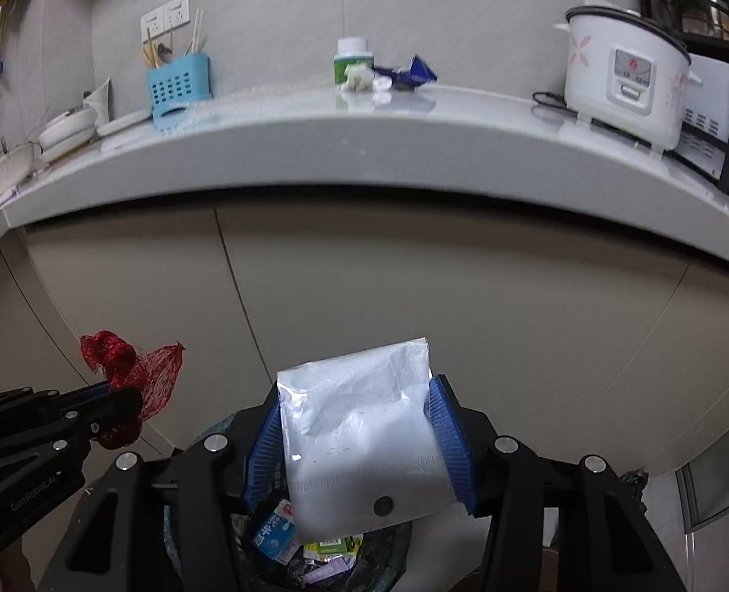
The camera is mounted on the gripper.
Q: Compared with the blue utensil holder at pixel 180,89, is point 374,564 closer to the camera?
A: Yes
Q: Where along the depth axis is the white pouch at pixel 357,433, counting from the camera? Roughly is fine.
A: I'd estimate 10 centimeters.
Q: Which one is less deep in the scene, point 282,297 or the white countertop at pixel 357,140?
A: It looks like the white countertop at pixel 357,140 is nearer.
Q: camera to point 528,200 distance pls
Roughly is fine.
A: I'd say 15 centimeters.
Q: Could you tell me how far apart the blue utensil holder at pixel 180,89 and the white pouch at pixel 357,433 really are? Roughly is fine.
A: Somewhere around 79 centimeters.
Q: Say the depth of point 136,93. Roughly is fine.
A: It's 58 centimeters away.
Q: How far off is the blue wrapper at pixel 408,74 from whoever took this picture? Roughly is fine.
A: Looks like 29 centimeters.
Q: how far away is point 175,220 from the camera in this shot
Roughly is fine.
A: Estimated at 21 centimeters.
